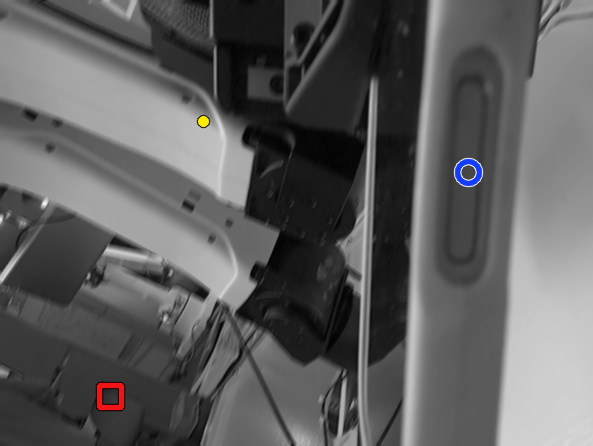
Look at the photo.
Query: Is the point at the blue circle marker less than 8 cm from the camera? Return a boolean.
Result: true
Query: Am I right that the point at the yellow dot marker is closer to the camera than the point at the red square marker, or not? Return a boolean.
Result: true
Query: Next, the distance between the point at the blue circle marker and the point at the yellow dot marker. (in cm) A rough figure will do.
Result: ~25 cm
